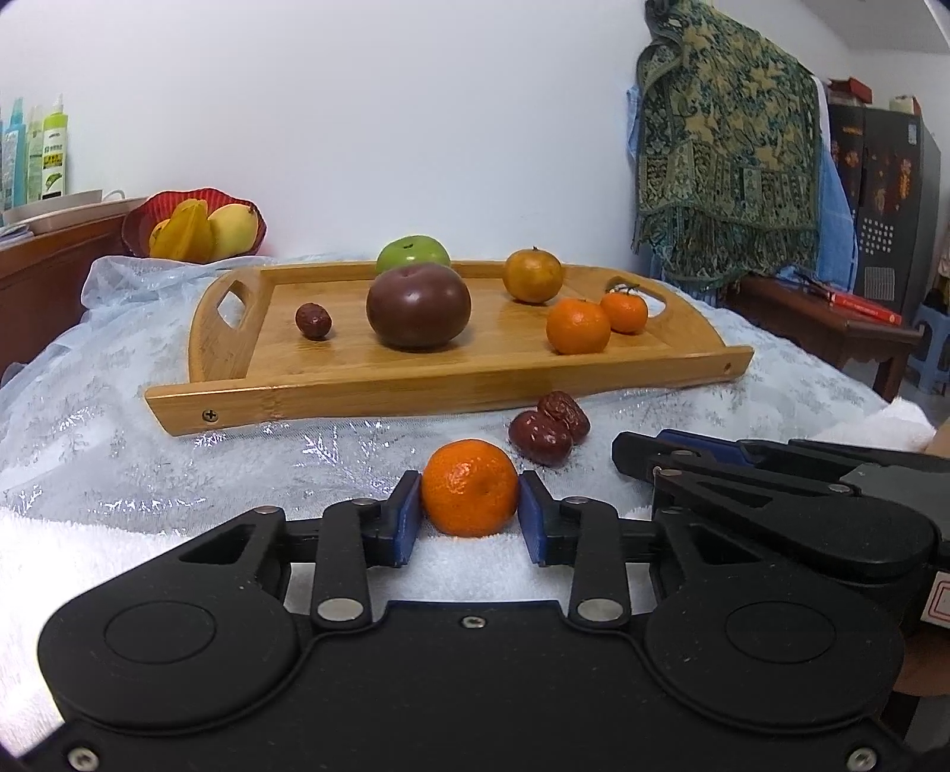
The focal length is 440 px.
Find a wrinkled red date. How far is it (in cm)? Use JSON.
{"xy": [539, 438], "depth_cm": 19.9}
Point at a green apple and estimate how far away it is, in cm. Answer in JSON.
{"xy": [410, 250], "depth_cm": 31.7}
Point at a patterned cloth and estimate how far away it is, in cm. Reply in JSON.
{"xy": [730, 135], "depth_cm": 73.0}
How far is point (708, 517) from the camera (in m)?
0.099
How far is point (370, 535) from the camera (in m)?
0.102
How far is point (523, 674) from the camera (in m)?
0.048
